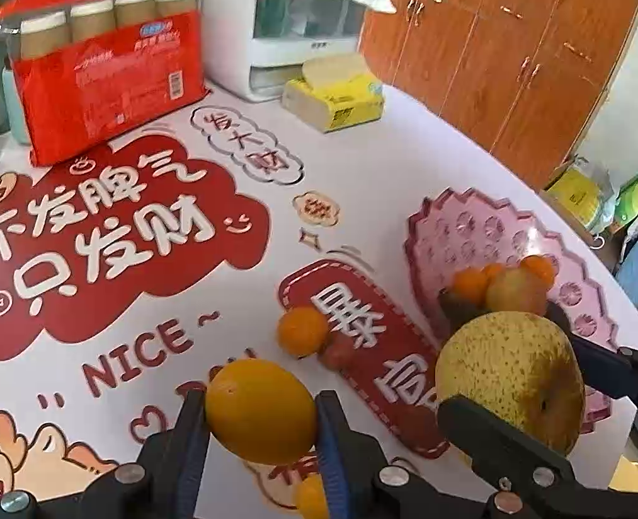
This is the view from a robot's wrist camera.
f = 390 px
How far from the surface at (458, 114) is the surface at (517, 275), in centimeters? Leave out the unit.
182.8
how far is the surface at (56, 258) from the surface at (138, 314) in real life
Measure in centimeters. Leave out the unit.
11.4
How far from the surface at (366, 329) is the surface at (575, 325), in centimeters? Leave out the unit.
25.2
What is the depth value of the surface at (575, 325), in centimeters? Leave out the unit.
36.3
